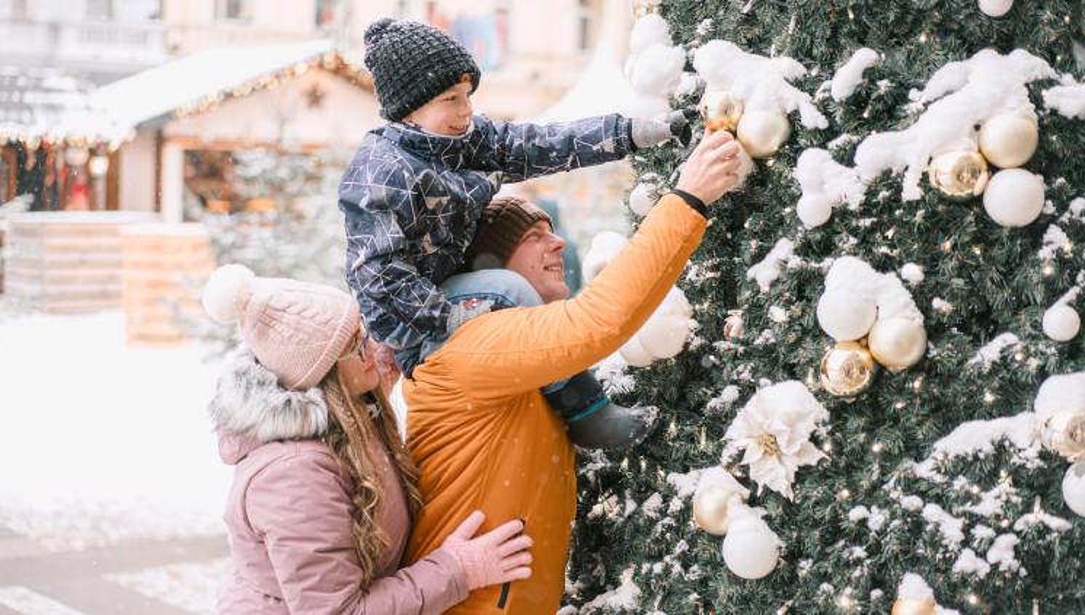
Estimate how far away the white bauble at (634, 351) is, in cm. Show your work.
Edges: (629, 339), (647, 366)
Actual size ≈ 5.4 cm
Size in pixels = √((647 − 629)² + (366 − 339)²) = 32 px
Focal length ≈ 1110 px
Distance from the camera = focal length × actual size ÷ size in pixels = 1110 × 5.4 ÷ 32 = 187.3 cm
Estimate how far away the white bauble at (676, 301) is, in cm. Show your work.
Edges: (656, 311), (693, 311)
Actual size ≈ 6.0 cm
Size in pixels = 693 − 656 = 37 px
Distance from the camera = focal length × actual size ÷ size in pixels = 1110 × 6.0 ÷ 37 = 180.0 cm
